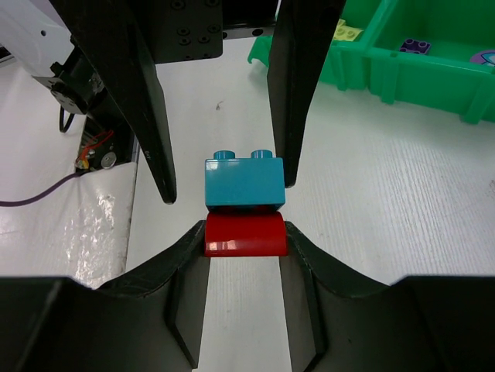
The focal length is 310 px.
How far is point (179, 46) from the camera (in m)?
0.152
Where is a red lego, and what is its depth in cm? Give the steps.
Location: (244, 235)
Opposite edges: (205, 235), (285, 234)
Span in pixels = sqrt((285 - 205)**2 + (235 - 234)**2) = 80 px
True span ~ 3.1 cm
Depth = focal length * true span / span in pixels = 310 * 3.1 / 80 = 12.0 cm
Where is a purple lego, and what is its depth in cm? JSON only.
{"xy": [411, 46], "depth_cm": 36.8}
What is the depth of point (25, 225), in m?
0.508
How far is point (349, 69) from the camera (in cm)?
35.5
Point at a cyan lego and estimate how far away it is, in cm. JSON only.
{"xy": [244, 183], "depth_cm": 11.9}
